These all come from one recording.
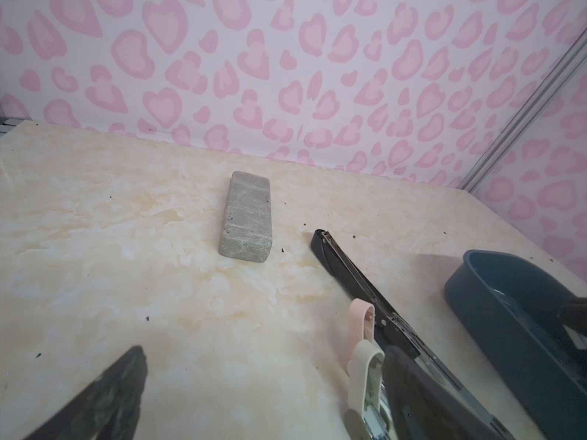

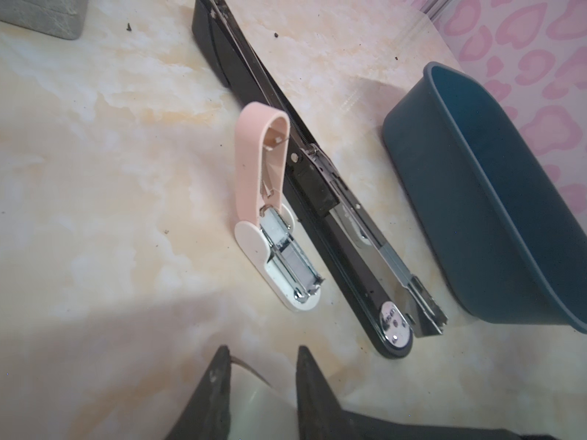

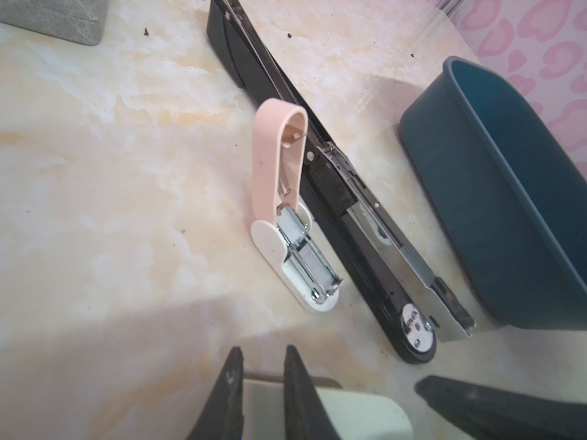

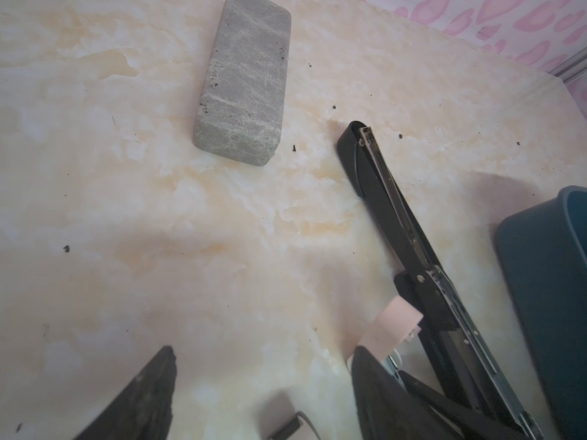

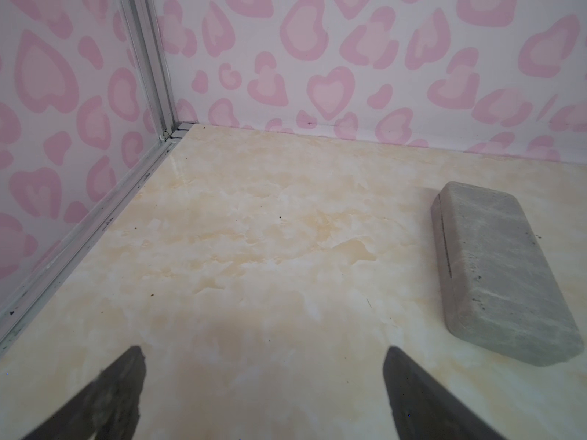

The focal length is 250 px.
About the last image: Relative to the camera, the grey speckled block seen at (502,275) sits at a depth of 214mm.
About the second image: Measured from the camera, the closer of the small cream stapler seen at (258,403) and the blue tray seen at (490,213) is the small cream stapler.
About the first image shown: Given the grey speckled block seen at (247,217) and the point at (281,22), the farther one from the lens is the point at (281,22).
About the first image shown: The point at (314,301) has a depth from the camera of 314mm.
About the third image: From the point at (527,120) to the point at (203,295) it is 387mm.
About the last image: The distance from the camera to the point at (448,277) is 233mm.
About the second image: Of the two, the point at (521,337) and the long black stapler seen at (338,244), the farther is the point at (521,337).
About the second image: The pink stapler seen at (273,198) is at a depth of 142mm.
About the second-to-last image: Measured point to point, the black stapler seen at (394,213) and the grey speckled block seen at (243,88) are 159mm apart.
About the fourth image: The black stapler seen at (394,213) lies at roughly 226mm from the camera.
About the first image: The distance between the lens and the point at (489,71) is 651mm.
